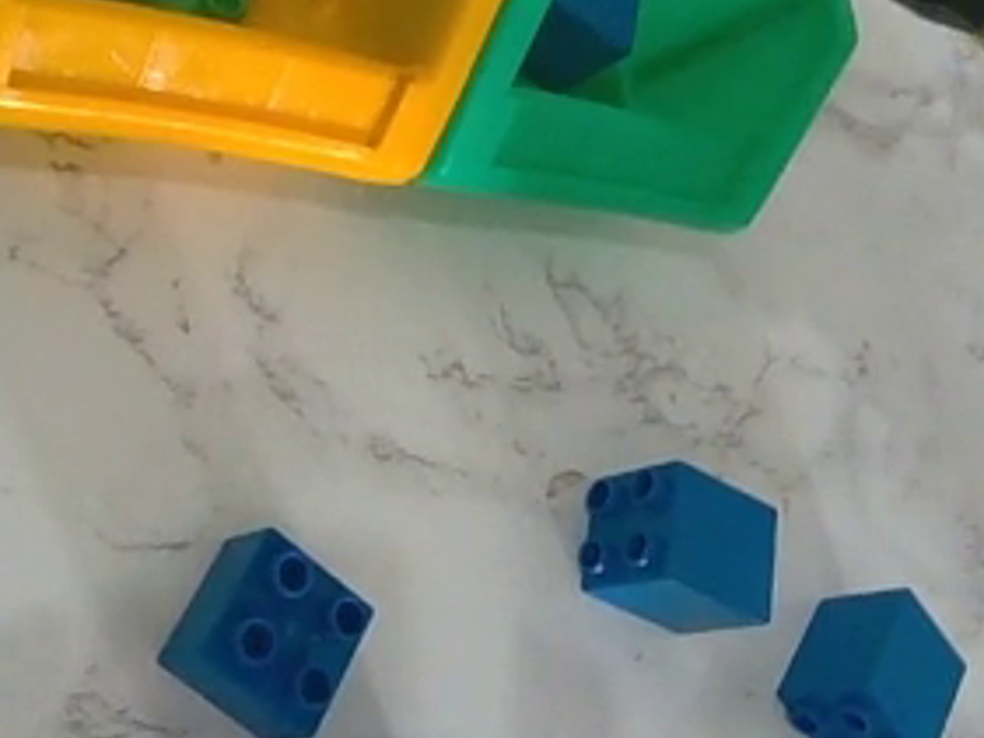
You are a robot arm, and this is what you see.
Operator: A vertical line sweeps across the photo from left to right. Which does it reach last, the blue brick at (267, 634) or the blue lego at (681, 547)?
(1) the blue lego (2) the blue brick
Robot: 1
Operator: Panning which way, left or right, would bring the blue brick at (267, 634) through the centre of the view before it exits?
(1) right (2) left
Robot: 2
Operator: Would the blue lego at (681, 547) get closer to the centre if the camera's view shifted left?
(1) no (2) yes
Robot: 1
